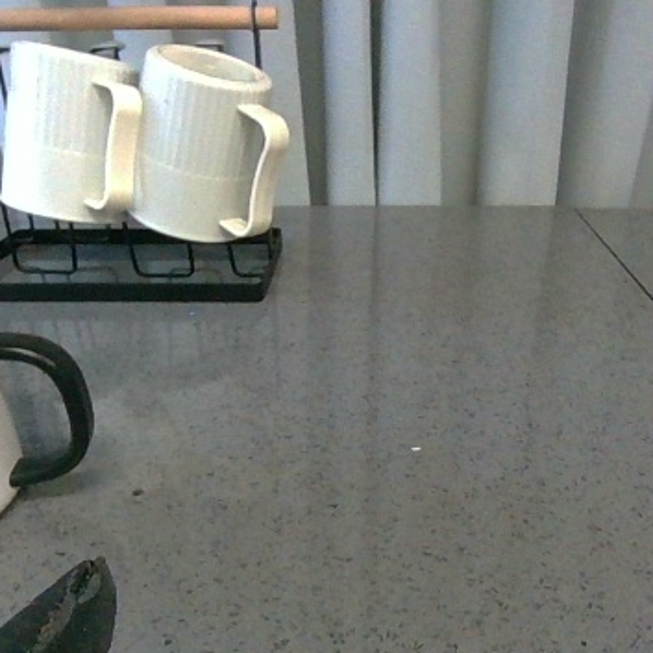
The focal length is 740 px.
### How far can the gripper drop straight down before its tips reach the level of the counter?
About 122 mm.

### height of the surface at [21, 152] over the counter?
About 104 mm.

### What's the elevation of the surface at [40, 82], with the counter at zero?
About 143 mm.

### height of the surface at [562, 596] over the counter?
About 0 mm.

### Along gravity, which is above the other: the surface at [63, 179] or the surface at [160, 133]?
The surface at [160, 133].

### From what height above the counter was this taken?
About 193 mm.

